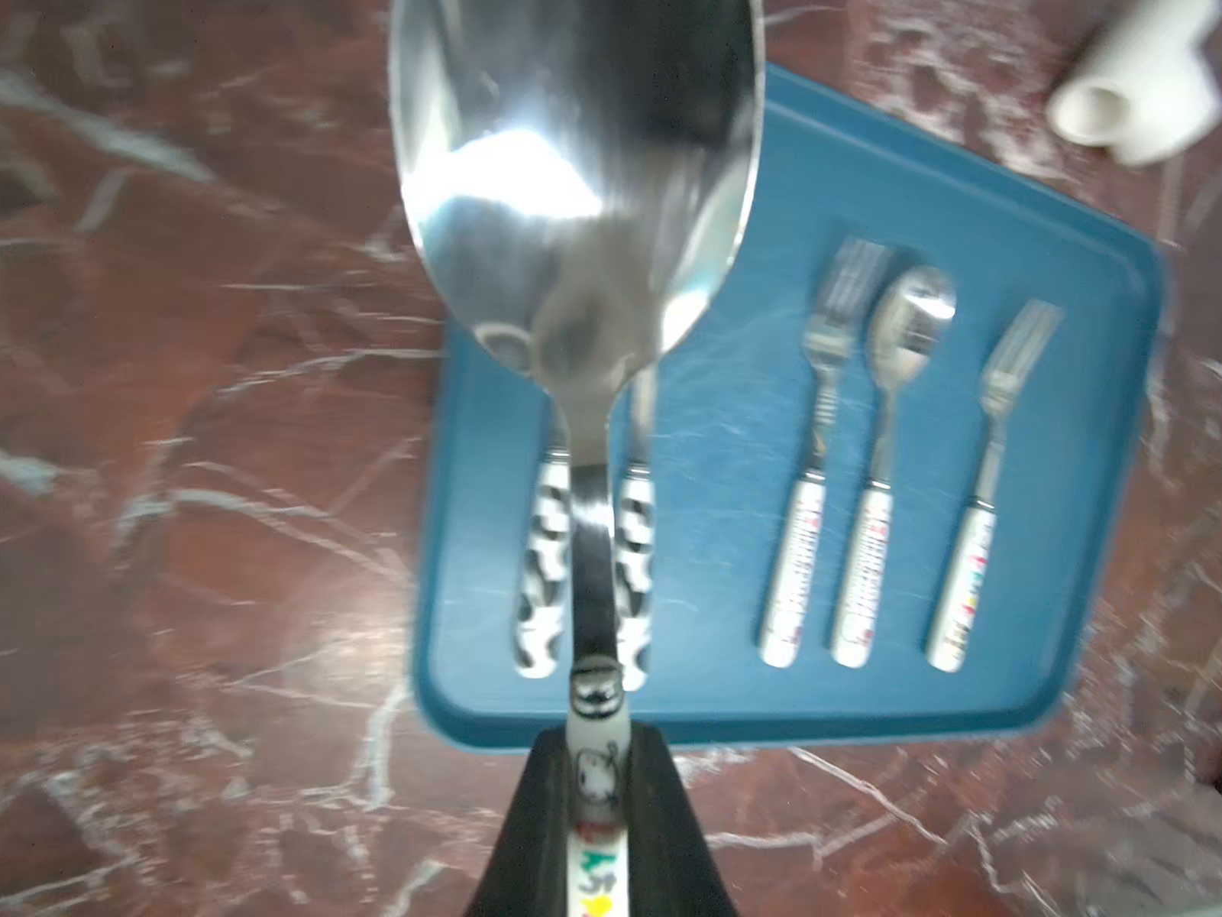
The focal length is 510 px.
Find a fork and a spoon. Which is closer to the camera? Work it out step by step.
Fork: pixel (1022, 345), depth ≈ 26.6 cm
Spoon: pixel (910, 319), depth ≈ 22.8 cm
Comparison: 22.8 < 26.6
Answer: spoon
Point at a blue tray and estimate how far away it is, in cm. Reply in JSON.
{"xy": [854, 173], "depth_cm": 22.9}
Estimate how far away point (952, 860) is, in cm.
32.2
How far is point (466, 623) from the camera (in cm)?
20.5
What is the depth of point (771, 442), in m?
0.232
